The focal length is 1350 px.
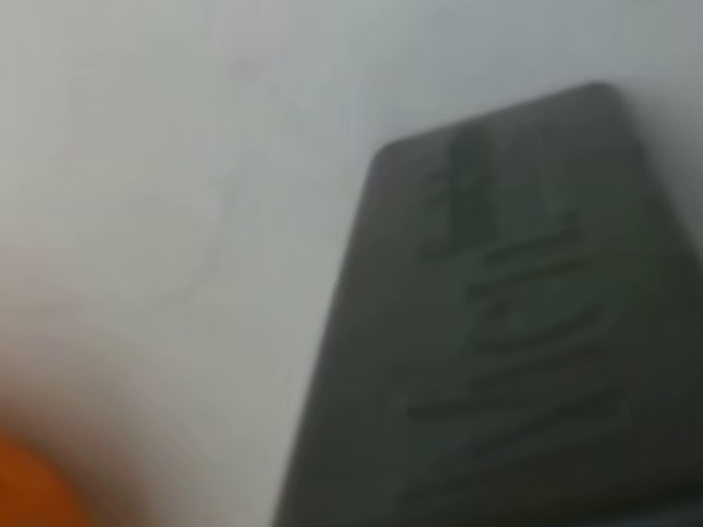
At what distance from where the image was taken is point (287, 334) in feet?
0.59

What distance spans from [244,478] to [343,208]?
1.61 inches

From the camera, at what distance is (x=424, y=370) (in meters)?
0.10

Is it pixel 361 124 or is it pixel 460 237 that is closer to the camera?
pixel 460 237

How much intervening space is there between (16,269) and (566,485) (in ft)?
0.38

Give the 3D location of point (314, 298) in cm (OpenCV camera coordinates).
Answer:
(-0.5, 0.5, 17.7)

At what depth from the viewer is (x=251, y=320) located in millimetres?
178

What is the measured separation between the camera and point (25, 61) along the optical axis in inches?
6.63

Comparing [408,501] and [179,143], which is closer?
[408,501]

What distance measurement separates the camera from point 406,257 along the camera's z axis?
12.4 centimetres

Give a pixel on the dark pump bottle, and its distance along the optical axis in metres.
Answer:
[537, 383], 0.092 metres

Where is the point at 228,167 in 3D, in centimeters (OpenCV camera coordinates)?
(-1.5, -1.2, 17.1)

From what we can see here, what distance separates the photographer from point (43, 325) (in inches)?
7.10

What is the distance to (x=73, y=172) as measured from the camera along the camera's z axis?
0.17m

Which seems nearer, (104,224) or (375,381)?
(375,381)

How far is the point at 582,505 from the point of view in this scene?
0.250 ft

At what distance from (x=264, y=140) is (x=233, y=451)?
0.04 meters
